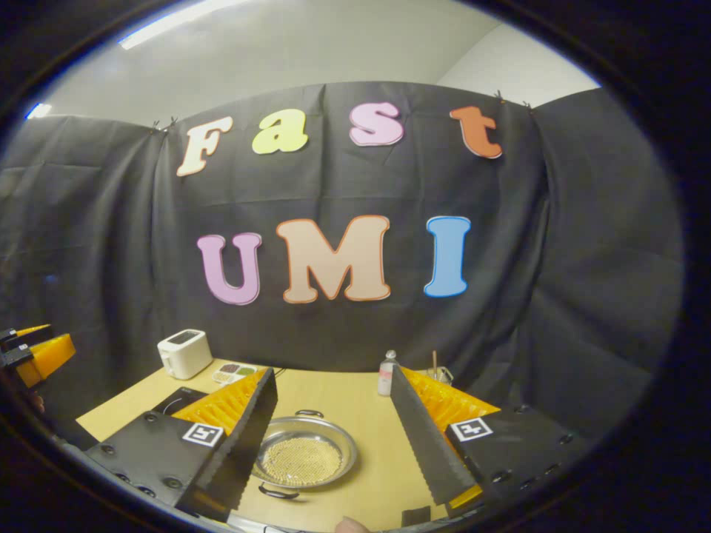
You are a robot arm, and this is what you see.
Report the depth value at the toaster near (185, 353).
65.5 centimeters

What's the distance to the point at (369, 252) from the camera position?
80.0 centimeters

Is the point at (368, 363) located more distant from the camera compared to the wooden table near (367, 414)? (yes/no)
yes

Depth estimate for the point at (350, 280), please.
81.3 centimeters

